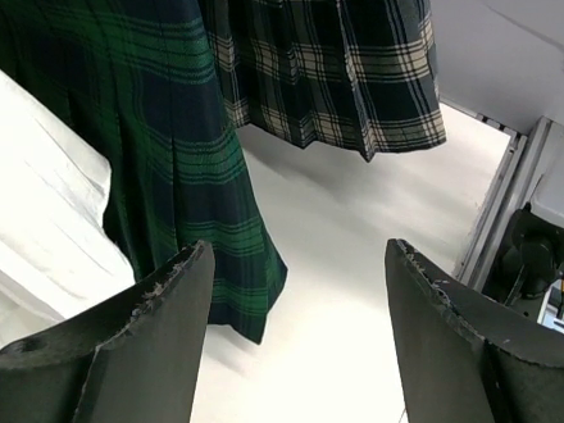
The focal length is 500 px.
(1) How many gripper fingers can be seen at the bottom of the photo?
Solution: There are two gripper fingers.
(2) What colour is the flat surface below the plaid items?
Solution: White
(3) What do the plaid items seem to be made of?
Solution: Woven fabric
(4) Depth-wise, how much farther is the surface at (350, 272) than the green skirt at (148, 98) (millimeters)? Reply in plain English.
Solution: Approximately 305 mm.
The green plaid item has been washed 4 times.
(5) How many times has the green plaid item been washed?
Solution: It has been washed 4 times.
